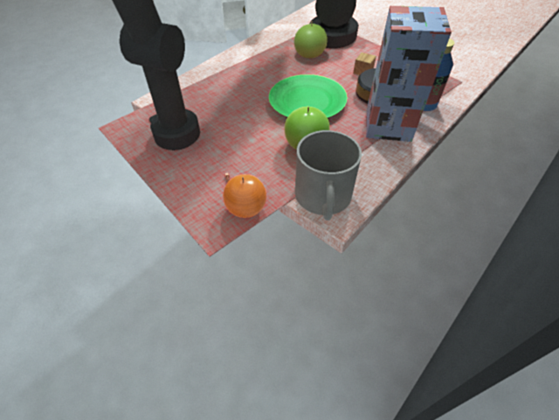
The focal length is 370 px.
**Depth comparison between the mug @ (327, 159) and the plate @ (307, 94): which is farther?**
The plate

**hey which is further back, the cube @ (363, 63) or the box @ (405, 70)**
The cube

**Tell which is farther away: the spot at (244, 61) or the spot at (17, 205).**
The spot at (17, 205)

**Tell me how far into the scene the spot at (530, 343) sits, measured from the camera.**
387 millimetres

**Tell me which of the spot at (169, 137) and the spot at (238, 267) is more distant from the lens.**
The spot at (238, 267)

